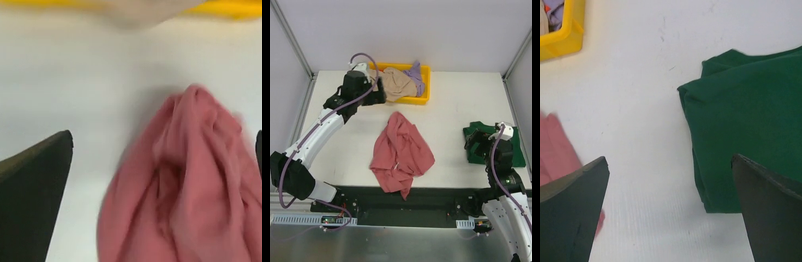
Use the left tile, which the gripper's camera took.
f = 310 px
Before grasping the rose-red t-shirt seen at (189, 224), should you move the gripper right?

Yes.

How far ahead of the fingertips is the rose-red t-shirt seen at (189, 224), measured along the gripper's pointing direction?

1 cm in the pointing direction.

